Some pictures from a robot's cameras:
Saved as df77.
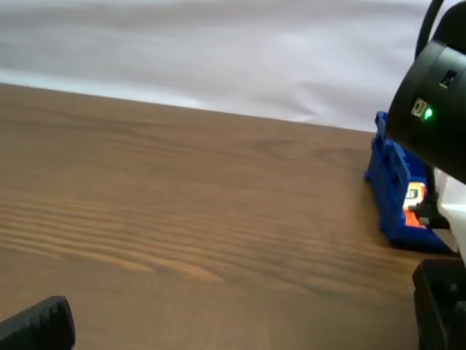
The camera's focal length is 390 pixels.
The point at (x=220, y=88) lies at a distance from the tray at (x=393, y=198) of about 335 mm.
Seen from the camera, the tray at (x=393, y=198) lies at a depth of 377 mm.
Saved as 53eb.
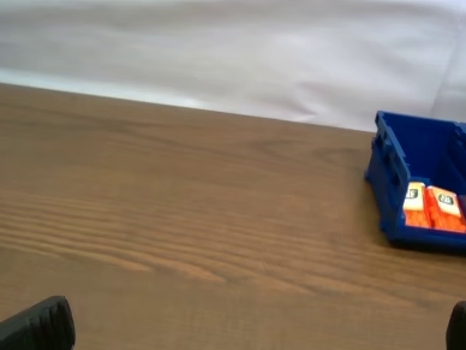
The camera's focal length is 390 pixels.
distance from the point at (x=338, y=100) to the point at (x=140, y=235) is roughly 372 mm
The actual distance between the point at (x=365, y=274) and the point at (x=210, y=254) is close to 141 mm.
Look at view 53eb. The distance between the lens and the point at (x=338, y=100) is 588 mm.
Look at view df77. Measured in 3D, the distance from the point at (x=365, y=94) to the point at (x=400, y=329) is 375 mm.
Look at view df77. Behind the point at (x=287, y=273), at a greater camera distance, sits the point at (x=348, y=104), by 249 mm.
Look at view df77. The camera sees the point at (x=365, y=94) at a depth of 575 mm.
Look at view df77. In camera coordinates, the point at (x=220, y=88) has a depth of 612 mm.
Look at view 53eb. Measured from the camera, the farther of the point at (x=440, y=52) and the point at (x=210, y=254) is the point at (x=440, y=52).
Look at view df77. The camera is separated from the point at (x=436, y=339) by 178 mm.
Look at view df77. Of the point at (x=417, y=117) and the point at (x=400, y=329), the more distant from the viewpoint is the point at (x=400, y=329).
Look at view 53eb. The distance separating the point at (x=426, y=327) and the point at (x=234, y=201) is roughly 218 mm.
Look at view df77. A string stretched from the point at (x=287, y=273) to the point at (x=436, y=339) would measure 168 mm.
